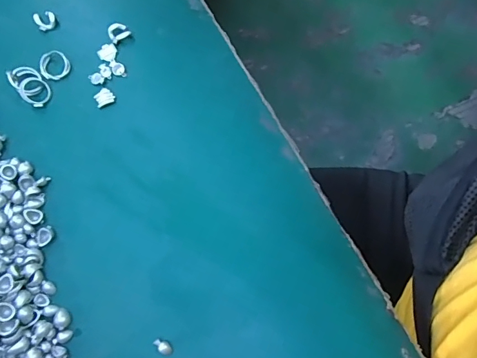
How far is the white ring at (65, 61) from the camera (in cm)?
30.3
